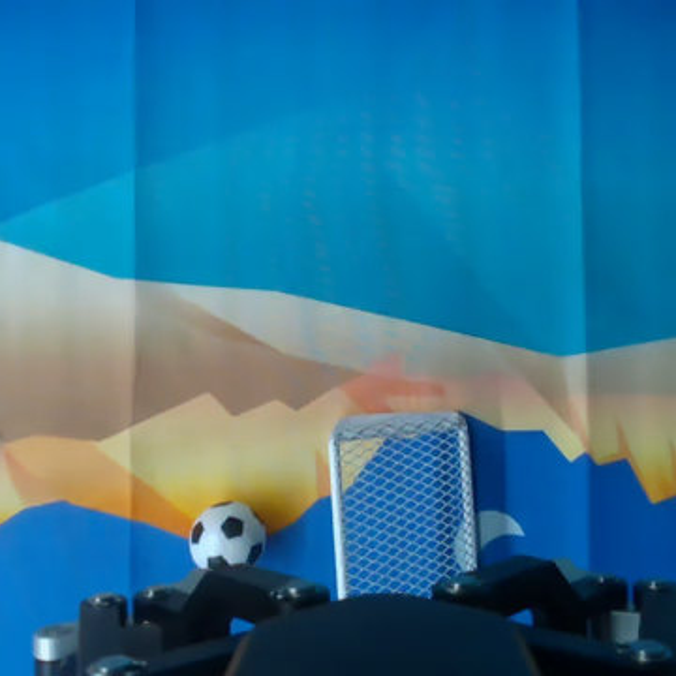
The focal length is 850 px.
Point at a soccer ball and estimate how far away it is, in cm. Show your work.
Location: (230, 528)
Edge pixels: (190, 535), (265, 535)
Apparent size = 265 - 190 = 75 px
Real size ≈ 3.3 cm
Depth = focal length × real size / apparent size = 850 × 3.3 / 75 = 37.4 cm
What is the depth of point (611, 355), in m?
0.408
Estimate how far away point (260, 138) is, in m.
0.407
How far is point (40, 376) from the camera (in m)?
0.403
